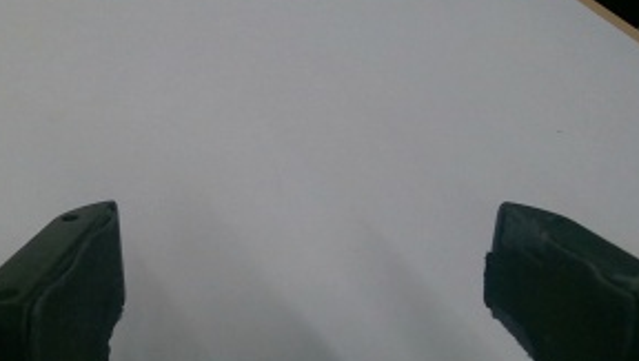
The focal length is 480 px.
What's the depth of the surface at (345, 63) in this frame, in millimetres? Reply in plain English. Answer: That's 206 millimetres.
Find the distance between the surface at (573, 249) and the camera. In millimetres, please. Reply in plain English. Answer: It's about 79 millimetres away.
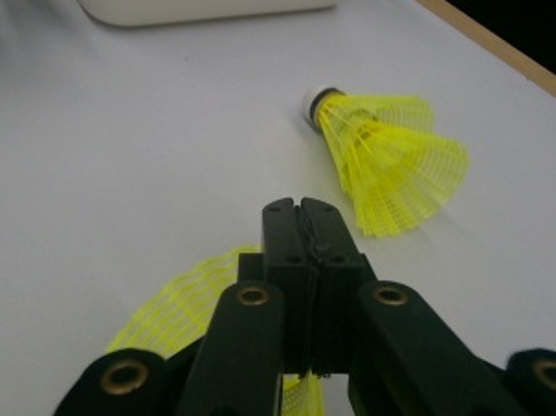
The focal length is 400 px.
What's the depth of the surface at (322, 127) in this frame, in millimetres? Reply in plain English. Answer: That's 255 millimetres.
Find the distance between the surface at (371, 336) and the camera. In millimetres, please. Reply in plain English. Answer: It's about 67 millimetres away.
